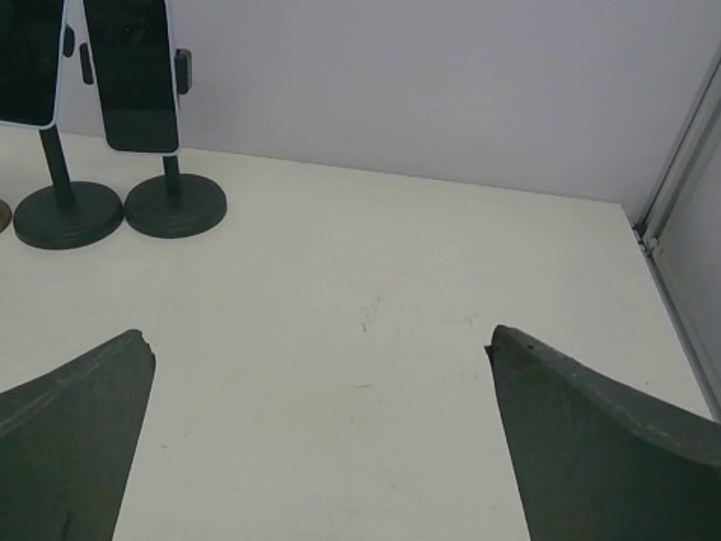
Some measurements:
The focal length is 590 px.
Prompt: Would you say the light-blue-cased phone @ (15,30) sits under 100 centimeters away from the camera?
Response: yes

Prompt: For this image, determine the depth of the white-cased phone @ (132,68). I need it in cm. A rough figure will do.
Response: Around 50 centimeters.

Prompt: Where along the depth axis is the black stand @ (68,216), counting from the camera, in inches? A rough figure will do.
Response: I'd estimate 24 inches.

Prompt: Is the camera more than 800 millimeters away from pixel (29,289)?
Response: no

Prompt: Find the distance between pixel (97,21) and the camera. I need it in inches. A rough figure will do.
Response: It's roughly 19 inches from the lens.

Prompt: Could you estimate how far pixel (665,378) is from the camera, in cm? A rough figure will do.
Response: Around 51 centimeters.

